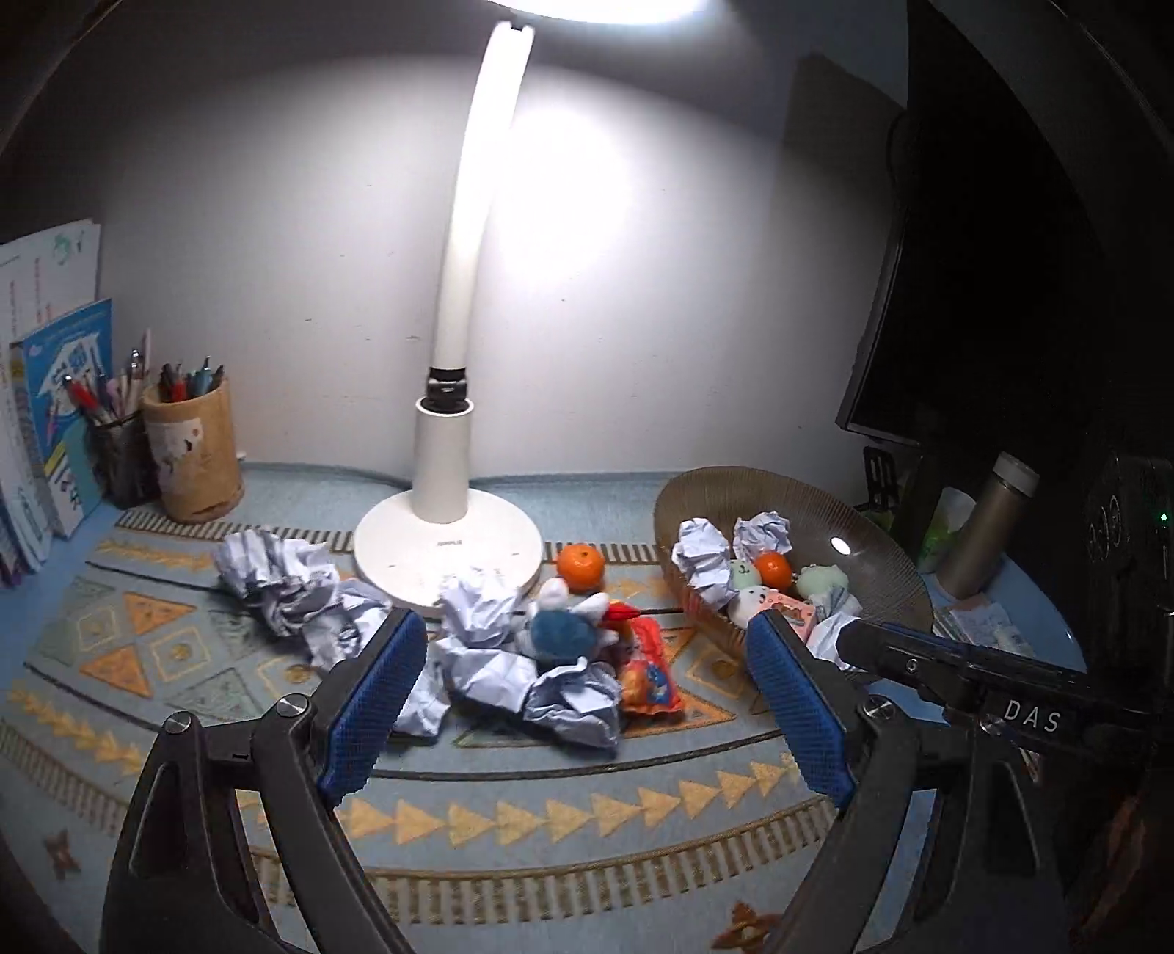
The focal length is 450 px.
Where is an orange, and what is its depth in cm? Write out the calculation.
Pixel: (580, 564)
Opposite edges: (556, 567), (603, 567)
Size in pixels = 603 - 556 = 47 px
Physical size ≈ 3.7 cm
Distance from the camera = focal length * physical size / size in pixels = 450 * 3.7 / 47 = 35.4 cm
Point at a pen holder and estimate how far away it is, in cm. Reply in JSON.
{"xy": [193, 461], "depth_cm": 28.5}
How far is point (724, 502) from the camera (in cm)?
45.0
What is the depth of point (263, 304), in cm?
31.5
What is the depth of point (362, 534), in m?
0.338
